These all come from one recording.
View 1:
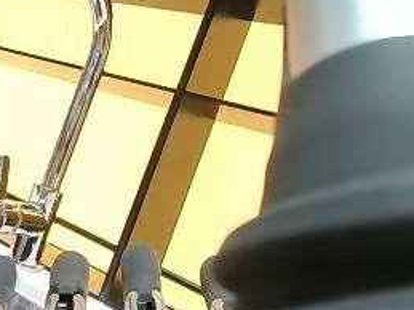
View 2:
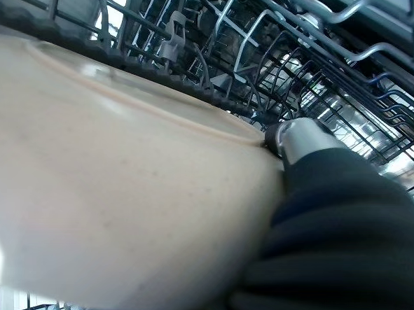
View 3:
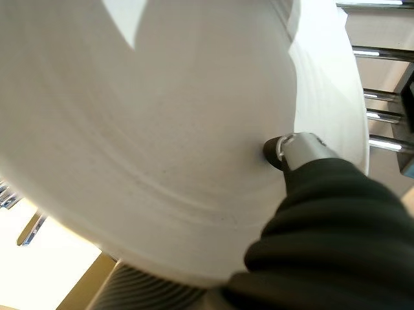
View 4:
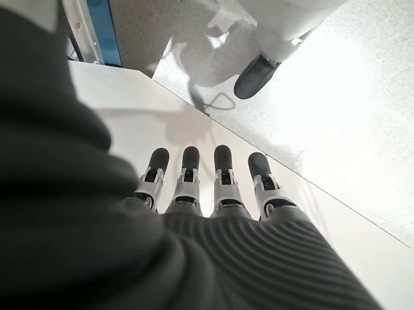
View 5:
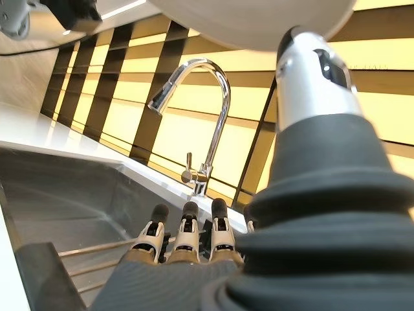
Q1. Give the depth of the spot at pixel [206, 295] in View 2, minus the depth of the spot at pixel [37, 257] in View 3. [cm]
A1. -36cm

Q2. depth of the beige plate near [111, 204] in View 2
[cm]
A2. 5cm

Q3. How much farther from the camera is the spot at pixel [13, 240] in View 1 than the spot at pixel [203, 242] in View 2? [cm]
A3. 45cm

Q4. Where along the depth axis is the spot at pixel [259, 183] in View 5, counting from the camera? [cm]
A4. 56cm

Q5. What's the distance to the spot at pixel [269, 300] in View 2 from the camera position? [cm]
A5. 5cm

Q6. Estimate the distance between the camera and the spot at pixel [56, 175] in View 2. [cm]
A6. 5cm

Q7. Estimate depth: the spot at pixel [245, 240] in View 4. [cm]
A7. 6cm

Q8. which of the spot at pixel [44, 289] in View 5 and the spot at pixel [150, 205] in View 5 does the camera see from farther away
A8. the spot at pixel [150, 205] in View 5

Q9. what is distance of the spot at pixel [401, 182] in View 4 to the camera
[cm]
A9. 48cm

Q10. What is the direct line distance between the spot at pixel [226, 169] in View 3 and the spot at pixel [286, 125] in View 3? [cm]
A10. 5cm

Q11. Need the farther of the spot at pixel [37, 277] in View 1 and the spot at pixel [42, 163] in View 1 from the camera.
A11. the spot at pixel [42, 163] in View 1

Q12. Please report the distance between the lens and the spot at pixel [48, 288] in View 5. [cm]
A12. 17cm

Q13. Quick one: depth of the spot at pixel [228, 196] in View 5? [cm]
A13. 61cm

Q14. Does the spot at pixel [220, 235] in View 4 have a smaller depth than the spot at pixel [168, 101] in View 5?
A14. yes

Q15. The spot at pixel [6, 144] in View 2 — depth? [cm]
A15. 5cm

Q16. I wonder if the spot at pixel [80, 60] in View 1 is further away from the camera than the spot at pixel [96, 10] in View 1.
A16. yes

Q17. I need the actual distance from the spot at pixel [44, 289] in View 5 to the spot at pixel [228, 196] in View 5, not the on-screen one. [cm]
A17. 49cm

